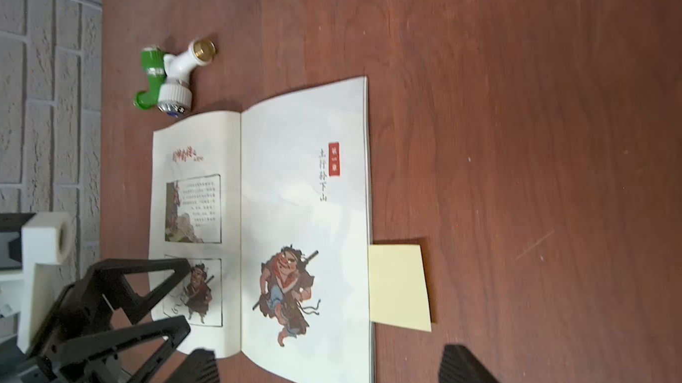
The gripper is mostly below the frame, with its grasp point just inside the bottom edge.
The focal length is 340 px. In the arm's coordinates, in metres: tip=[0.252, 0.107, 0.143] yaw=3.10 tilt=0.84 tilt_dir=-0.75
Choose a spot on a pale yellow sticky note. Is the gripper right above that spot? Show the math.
Pale yellow sticky note: pixel (395, 262)
Spot straight below the gripper: (485, 277)
Offset right in the image ≈ -0.060 m
Offset up in the image ≈ 0.002 m
Image right, in the arm's axes = (cos(yaw), sin(yaw)) = (cos(3.10), sin(3.10)) = (-0.999, 0.042)
Image up, in the arm's axes = (-sin(yaw), cos(yaw)) = (-0.042, -0.999)
Move = offset right × image right + offset up × image up = -0.060 × (-0.999, 0.042) + 0.002 × (-0.042, -0.999) = (0.060, -0.005) m
Goal = tip + move = (0.252, 0.107) + (0.060, -0.005) = (0.312, 0.102) m
Length of the move = √(0.060² + (-0.005)²) = 0.060 m
Lined up (within 0.02 m)? 0.060 ≥ 0.02, so no
